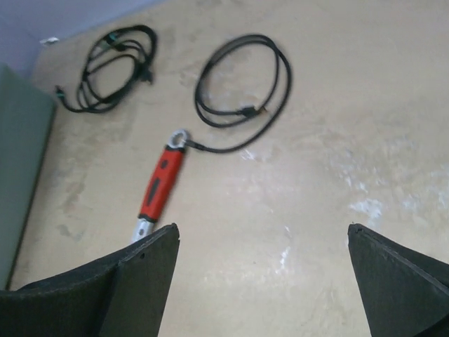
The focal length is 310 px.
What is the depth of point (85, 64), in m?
0.587
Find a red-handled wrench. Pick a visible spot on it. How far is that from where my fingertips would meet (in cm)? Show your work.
Where the fingertips would meet: at (263, 226), depth ≈ 14.8 cm
Red-handled wrench: at (168, 168), depth ≈ 41.6 cm
Forward = object depth − fingertip depth = 41.6 − 14.8 = 26.8 cm
Right of the fingertips ≈ -13.4 cm
Down from the fingertips ≈ -3.2 cm
Straight-line distance = √(forward² + right² + down²) = √(26.8² + (-13.4)² + (-3.2)²) = 30.1 cm
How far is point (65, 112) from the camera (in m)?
0.601
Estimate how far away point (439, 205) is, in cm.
28.1
